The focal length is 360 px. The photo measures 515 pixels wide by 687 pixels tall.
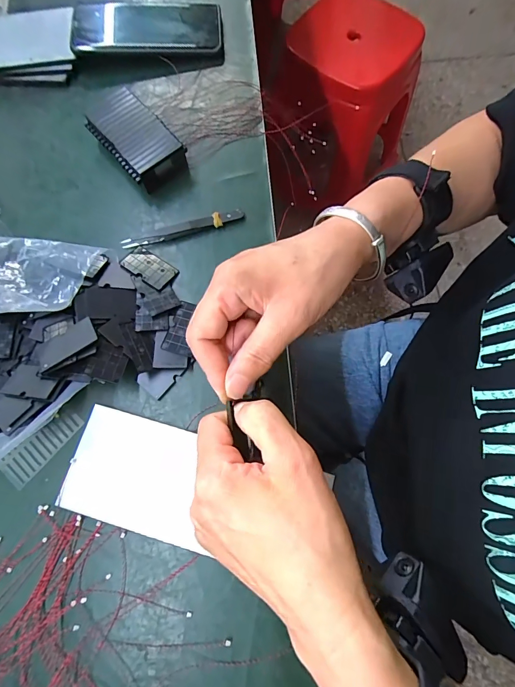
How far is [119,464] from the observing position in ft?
0.946

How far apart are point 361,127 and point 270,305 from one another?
896 millimetres

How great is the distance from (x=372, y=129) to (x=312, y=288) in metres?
0.915

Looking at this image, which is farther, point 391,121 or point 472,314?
point 391,121

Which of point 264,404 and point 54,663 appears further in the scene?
point 54,663

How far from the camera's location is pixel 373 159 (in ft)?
4.043

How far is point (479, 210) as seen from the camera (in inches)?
11.94

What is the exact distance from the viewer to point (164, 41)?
39.9 cm

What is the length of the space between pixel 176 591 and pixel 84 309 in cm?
23.3

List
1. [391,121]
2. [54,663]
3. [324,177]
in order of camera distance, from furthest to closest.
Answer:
[324,177]
[391,121]
[54,663]

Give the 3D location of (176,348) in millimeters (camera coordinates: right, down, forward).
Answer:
(-70, 4, 307)

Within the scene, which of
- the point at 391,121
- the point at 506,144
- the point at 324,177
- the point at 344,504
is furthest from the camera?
the point at 324,177

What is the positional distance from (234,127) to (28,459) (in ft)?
1.212

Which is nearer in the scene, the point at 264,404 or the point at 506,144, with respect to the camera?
the point at 264,404

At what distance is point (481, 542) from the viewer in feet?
0.751

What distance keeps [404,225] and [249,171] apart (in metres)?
0.183

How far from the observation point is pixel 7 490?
28.8 cm

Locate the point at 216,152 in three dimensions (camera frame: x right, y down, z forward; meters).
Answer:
(-0.042, -0.199, 0.372)

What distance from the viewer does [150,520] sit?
0.898 ft

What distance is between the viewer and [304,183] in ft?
1.370

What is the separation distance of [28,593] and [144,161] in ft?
1.208

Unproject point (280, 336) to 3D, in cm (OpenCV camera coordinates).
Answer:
(1.4, -0.4, 21.1)

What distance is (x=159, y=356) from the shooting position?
303 mm
